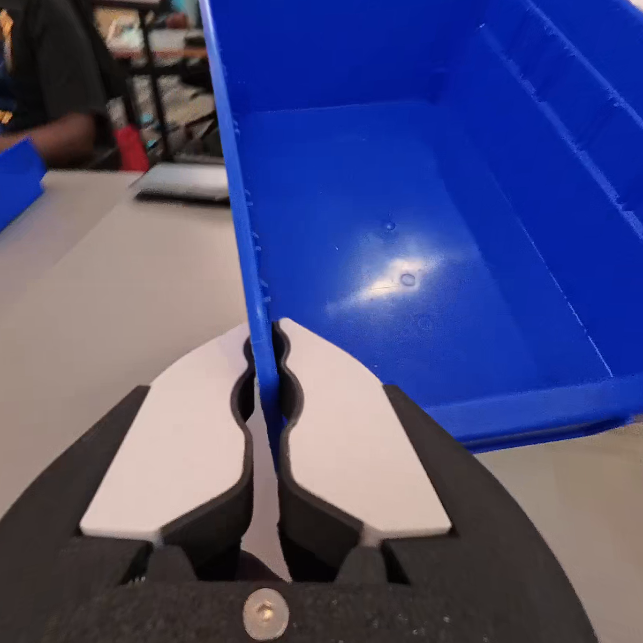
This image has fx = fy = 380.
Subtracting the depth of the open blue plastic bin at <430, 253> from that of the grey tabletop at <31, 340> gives 129 mm.
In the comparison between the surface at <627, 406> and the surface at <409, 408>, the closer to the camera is the surface at <409, 408>.
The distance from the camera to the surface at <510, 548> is 62 mm.
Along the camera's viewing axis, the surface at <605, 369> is 230 mm out.
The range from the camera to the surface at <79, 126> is 955 mm.
